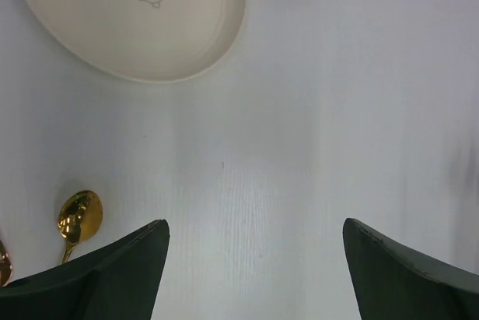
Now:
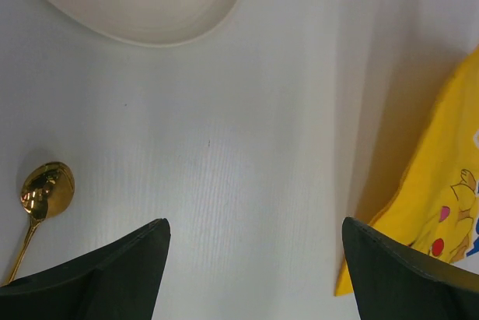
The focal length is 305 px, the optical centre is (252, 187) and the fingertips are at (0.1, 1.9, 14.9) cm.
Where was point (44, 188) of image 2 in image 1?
[77, 214]
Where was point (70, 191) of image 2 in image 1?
[99, 215]
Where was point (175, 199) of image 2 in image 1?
[194, 219]
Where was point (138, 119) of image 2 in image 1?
[157, 148]
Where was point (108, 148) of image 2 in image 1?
[131, 175]
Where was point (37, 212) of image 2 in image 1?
[72, 236]
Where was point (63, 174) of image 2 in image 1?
[92, 200]
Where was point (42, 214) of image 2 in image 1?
[76, 238]
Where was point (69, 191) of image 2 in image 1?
[98, 216]
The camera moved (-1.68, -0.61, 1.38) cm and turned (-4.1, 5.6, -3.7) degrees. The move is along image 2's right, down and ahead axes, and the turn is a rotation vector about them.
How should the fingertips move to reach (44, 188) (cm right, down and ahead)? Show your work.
In image 1: (77, 214)
Lens distortion: small
Corrected for the turn = (77, 214) rotated by (4.1, -5.6, 3.7) degrees = (35, 180)
Parallax in x = 35 − 44 = -9 px, too small to triangulate
Estimated depth ≈ 22.9 cm
Right of the camera ≈ -15.9 cm
Down from the camera ≈ 0.0 cm
From the fingertips = (right, down, depth) − fingertips = (-15.9, 0.0, 22.9) − (0.1, 1.9, 14.9) = (-16.0, -1.9, 8.0) cm
Between the fingers? no
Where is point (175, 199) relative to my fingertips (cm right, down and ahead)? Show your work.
In image 1: (194, 219)
Lens distortion: small, but the point shifts too little to triangulate reliably
Estimated depth ≈ 30.3 cm
Right of the camera = (x − centre x) × depth ÷ focal length = (175 − 252) × 30.3 ÷ 305 = -7.6 cm
Down from the camera = (y − centre y) × depth ÷ focal length = (199 − 187) × 30.3 ÷ 305 = 1.2 cm
From the fingertips = (right, down, depth) − fingertips = (-7.6, 1.2, 30.3) − (0.1, 1.9, 14.9) = (-7.7, -0.7, 15.4) cm
Between the fingers? no
